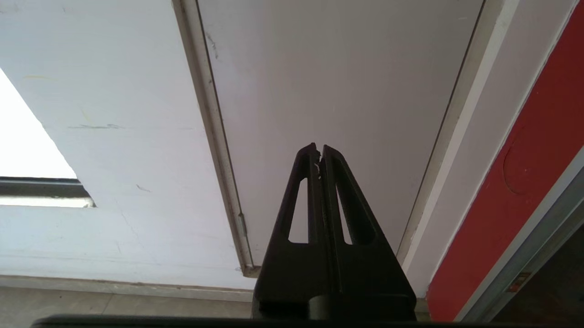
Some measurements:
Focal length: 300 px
Operator: Tell me the distance from the viewpoint to the red strip at (524, 181). No need to be exact.
Robot: Around 57 centimeters
Operator: distance from the red strip at (524, 181) to the white panel door at (337, 82)? No need to be exact.
Robot: Around 41 centimeters
Operator: Can you tell how far the white panel door at (337, 82) is from the camera? No need to be exact.
Robot: Around 61 centimeters
Operator: The floor at (114, 305) farther than the spot at pixel (171, 136) by? No need to be exact.
Robot: Around 51 centimeters
Operator: distance from camera to the spot at pixel (438, 62)? No need to be exact.
Robot: Around 57 centimeters
Operator: Say the depth of the spot at pixel (168, 197). No need to be exact.
Robot: Around 85 centimeters
